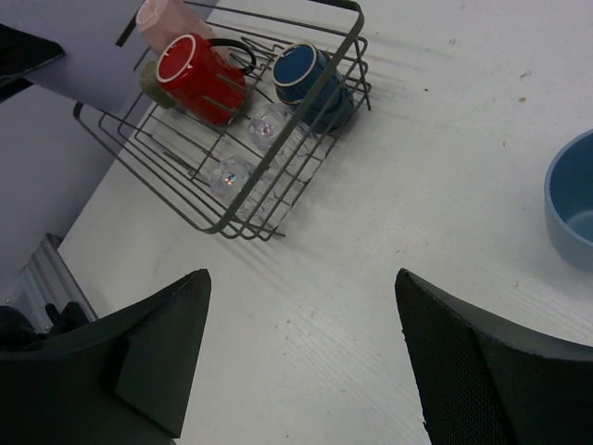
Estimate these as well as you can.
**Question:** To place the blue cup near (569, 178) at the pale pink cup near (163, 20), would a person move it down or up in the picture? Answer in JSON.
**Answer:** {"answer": "up"}

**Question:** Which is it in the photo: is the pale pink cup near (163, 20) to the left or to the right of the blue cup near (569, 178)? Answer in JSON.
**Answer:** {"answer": "left"}

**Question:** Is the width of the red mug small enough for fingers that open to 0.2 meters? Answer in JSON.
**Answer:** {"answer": true}

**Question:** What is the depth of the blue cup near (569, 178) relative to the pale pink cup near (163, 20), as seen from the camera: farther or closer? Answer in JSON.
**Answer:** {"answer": "closer"}

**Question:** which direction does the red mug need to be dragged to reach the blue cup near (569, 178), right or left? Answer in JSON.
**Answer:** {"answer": "right"}

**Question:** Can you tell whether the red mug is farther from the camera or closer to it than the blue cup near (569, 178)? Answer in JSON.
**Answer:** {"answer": "farther"}

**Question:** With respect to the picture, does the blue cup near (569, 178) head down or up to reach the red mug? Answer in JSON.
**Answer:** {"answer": "up"}

